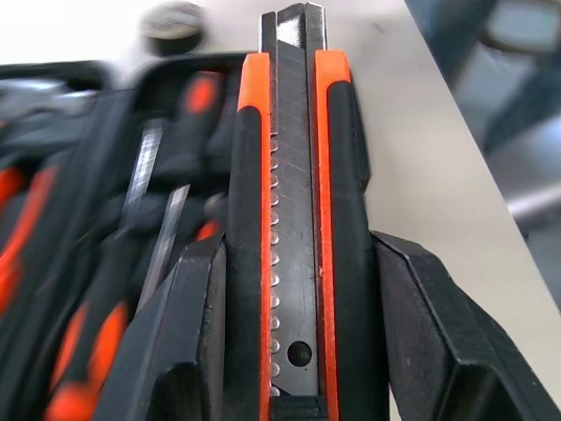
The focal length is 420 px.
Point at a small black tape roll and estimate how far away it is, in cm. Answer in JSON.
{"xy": [172, 20], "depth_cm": 28.2}
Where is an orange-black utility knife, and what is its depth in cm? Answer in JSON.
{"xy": [295, 236], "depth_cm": 9.3}
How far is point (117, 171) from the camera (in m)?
0.224
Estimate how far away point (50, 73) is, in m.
0.258
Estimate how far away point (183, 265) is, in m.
0.075
